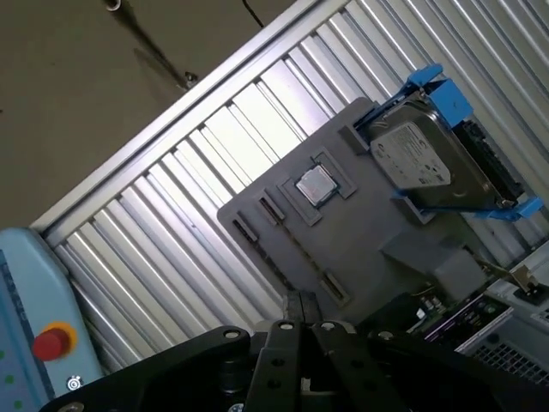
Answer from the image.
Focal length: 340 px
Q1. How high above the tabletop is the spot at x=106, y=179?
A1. approximately 0.000 m

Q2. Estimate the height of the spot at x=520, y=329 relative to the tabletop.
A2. approximately 0.082 m

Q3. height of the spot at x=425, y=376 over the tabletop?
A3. approximately 0.275 m

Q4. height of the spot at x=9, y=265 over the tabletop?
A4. approximately 0.032 m

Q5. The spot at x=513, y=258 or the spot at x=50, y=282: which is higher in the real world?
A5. the spot at x=50, y=282

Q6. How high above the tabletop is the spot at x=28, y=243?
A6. approximately 0.031 m

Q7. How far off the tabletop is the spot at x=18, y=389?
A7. approximately 0.031 m

